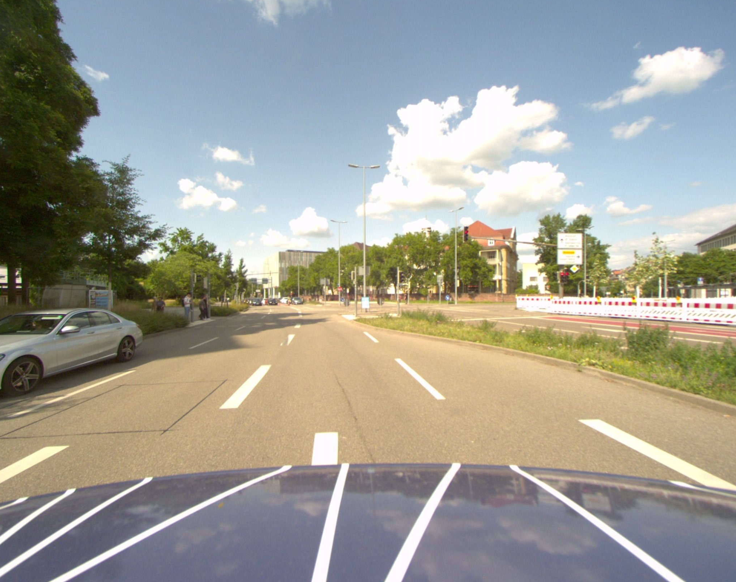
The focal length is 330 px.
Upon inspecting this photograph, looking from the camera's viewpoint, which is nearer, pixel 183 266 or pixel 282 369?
pixel 282 369

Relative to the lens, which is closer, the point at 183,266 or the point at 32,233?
the point at 32,233

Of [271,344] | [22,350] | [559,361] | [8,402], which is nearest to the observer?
[8,402]

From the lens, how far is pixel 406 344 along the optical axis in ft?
35.6

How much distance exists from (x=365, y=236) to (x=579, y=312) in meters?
16.1

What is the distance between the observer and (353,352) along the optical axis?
31.5 ft

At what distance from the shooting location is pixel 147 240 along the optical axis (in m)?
12.7

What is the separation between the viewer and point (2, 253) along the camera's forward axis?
1374 cm

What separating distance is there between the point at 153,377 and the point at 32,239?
12.7 meters

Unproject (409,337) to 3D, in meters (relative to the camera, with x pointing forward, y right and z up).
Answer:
(11.96, 1.44, -1.70)

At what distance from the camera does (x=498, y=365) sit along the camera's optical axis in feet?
24.5

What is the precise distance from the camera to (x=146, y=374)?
716cm

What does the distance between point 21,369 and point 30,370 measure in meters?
0.16

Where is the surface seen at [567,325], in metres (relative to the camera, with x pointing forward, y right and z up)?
(16.67, 9.61, -1.68)

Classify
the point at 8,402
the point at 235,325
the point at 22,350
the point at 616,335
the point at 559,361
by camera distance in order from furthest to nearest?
the point at 235,325 → the point at 616,335 → the point at 559,361 → the point at 22,350 → the point at 8,402

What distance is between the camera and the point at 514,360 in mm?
7869

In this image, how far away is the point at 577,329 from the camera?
15.1m

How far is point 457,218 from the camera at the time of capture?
143 ft

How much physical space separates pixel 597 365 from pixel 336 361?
541 centimetres

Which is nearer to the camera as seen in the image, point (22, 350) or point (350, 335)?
point (22, 350)

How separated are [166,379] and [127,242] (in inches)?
326

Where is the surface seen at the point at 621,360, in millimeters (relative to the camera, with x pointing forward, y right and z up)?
(7151, 5218, -1445)

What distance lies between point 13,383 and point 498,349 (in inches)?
412
